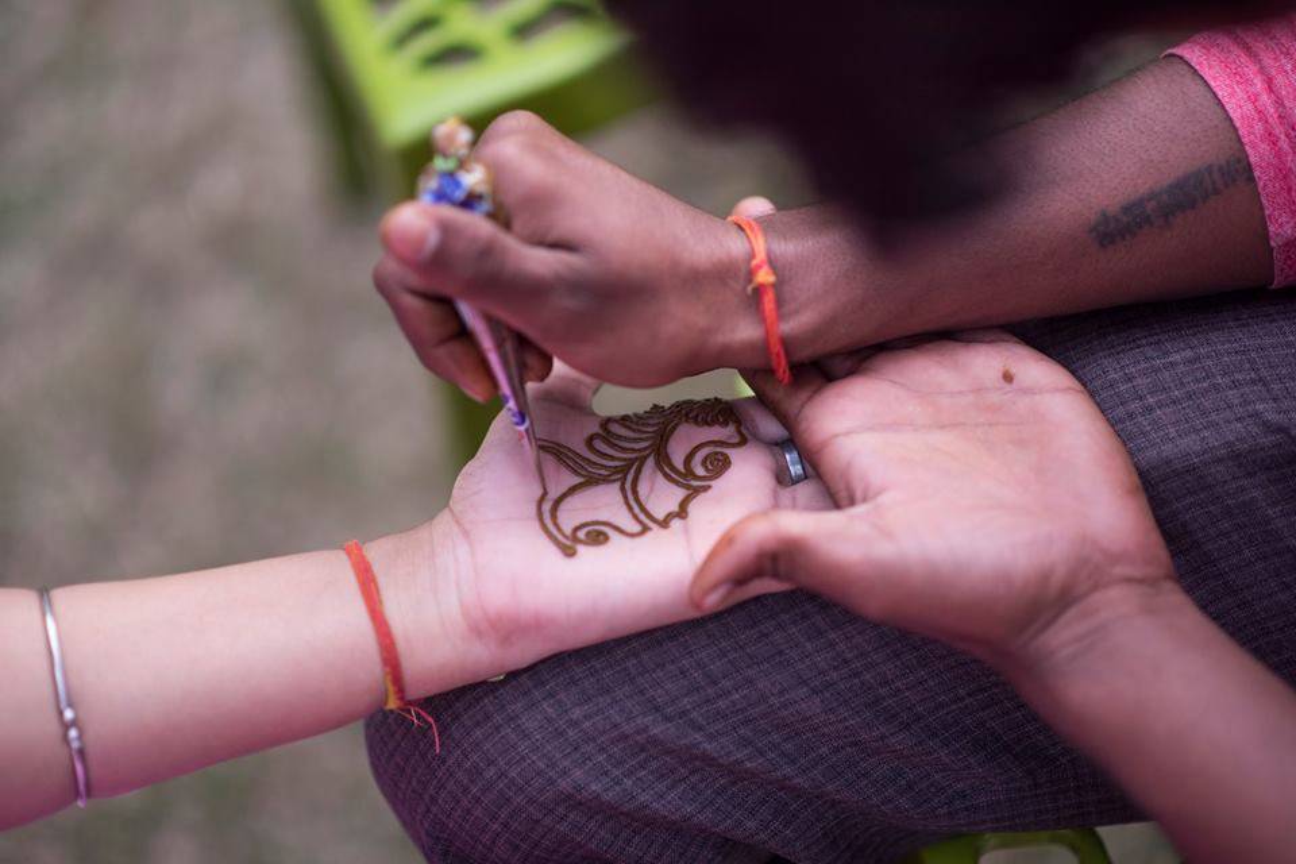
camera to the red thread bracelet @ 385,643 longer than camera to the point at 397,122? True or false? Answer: false
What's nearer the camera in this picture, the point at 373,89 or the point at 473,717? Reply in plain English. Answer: The point at 473,717 sits closer.
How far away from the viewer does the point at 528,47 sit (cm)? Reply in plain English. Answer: Looks like 83 centimetres.
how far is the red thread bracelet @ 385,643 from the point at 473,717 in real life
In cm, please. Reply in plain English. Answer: I get 4 centimetres.
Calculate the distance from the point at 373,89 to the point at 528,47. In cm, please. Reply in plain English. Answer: About 7 centimetres apart.
